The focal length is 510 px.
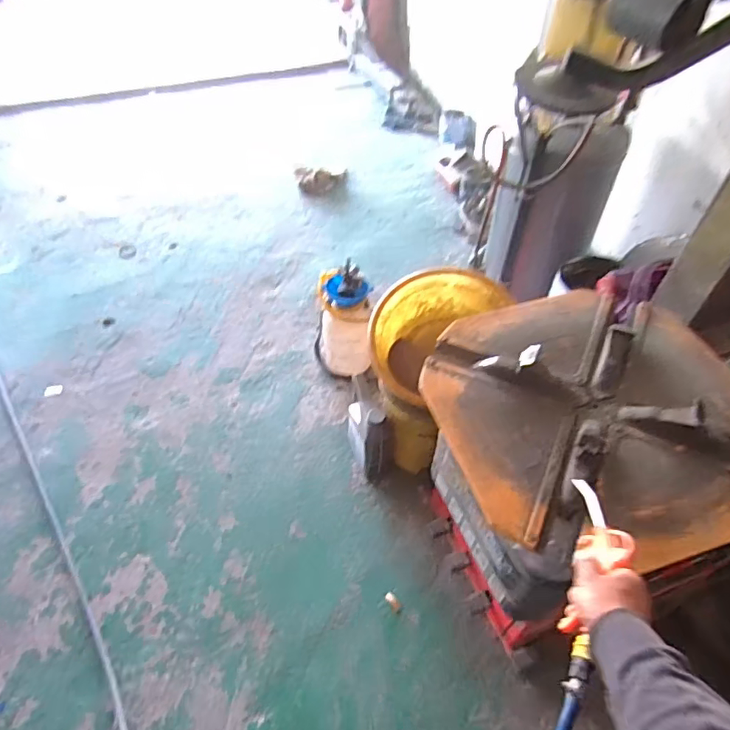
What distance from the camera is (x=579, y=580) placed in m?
0.571

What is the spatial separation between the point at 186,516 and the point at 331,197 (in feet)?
6.004

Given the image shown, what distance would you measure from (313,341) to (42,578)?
1.160 meters

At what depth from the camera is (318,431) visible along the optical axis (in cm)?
172.5

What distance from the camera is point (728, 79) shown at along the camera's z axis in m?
1.485

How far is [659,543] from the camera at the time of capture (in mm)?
769

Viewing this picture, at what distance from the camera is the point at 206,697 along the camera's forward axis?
46.90 inches

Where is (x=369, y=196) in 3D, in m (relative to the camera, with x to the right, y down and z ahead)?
(0.016, -0.871, 2.763)

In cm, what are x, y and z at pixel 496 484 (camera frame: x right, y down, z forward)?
(20.9, 19.3, 81.1)

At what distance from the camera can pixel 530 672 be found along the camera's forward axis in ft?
3.881

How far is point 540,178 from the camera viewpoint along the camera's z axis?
1.674m

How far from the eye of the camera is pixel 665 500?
793 millimetres

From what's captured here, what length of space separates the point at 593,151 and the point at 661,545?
1.287m

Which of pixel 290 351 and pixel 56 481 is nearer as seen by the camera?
pixel 56 481

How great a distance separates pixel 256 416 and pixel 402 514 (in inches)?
24.70

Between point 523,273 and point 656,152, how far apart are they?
544 mm

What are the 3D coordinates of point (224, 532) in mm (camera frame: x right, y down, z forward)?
(-420, 500, 1480)

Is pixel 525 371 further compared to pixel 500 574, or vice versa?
pixel 500 574

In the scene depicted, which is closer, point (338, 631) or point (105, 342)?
point (338, 631)

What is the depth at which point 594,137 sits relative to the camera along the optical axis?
1.582 meters

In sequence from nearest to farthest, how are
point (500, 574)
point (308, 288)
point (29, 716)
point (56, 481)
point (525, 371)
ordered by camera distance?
point (525, 371) < point (500, 574) < point (29, 716) < point (56, 481) < point (308, 288)

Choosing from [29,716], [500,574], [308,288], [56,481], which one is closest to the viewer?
[500,574]

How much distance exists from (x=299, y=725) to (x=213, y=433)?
0.916 meters
